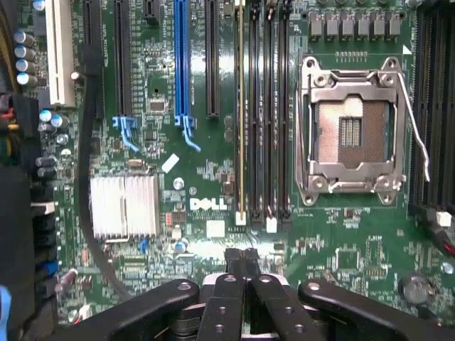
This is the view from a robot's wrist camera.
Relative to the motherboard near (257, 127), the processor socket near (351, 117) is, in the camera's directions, 6.5cm to the right, 0.7cm up and 0.1cm back.
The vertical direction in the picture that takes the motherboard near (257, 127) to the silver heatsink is down.
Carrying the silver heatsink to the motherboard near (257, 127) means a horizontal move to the right in the frame.
